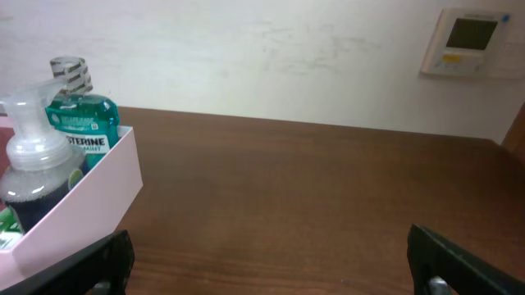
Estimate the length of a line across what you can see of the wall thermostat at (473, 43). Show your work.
Physical size ≈ 13.8 cm
Opposite edges: (432, 39), (500, 46)
Size in the image = √((500 − 432)² + (46 − 39)²) = 68 px
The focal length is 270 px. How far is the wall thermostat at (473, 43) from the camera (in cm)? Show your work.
Depth = focal length × physical size / size in the image = 270 × 13.8 / 68 = 54.8 cm
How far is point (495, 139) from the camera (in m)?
0.64
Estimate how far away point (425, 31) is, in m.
0.53
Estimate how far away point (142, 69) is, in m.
0.58
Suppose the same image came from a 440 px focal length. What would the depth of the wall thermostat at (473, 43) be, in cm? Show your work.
Depth = focal length × physical size / size in the image = 440 × 13.8 / 68 = 89.3 cm
